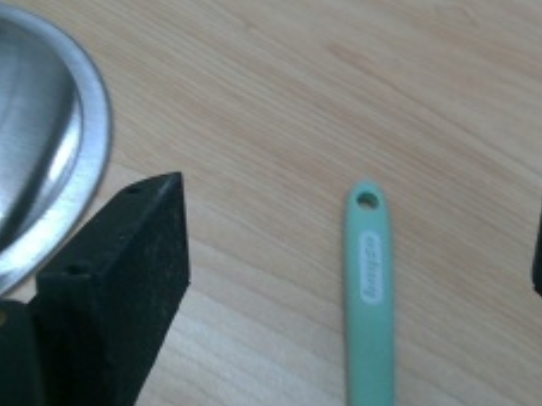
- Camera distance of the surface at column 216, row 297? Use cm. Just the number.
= 16.2
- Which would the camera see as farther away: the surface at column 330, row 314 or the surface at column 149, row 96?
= surface at column 149, row 96
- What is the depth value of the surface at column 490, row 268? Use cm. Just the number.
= 17.1
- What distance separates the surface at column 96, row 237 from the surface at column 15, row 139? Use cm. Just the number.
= 12.7
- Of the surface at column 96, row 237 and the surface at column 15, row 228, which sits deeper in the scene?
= surface at column 15, row 228
